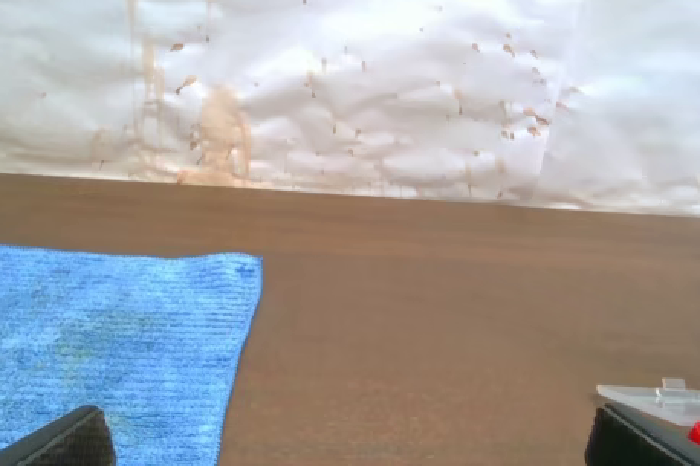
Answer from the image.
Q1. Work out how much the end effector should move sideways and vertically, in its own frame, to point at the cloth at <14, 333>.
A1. left: 9.8in, down: 5.4in

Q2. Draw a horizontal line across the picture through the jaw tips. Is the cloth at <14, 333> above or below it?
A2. above

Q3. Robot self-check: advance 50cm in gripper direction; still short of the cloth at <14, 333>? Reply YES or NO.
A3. NO

